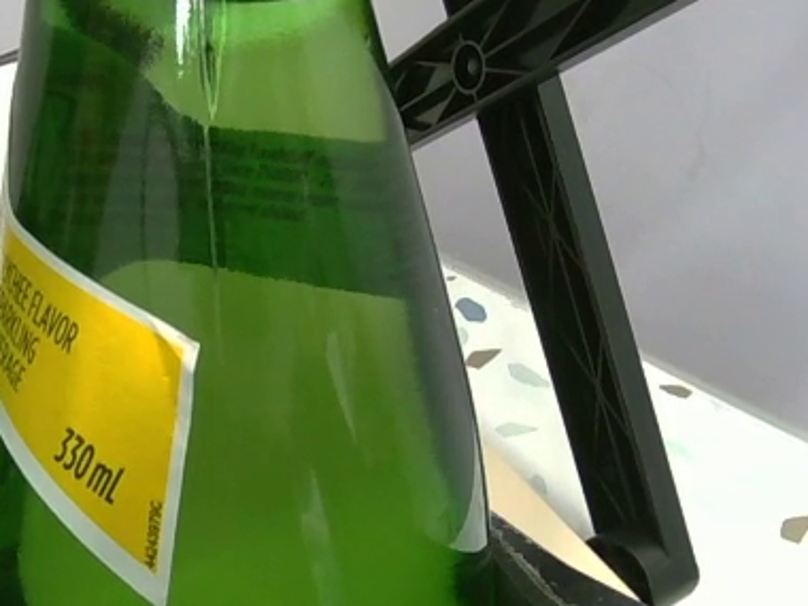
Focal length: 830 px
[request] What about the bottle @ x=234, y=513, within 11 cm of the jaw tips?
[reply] yep
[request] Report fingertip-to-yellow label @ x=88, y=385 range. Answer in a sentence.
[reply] It measures 7.3 cm.
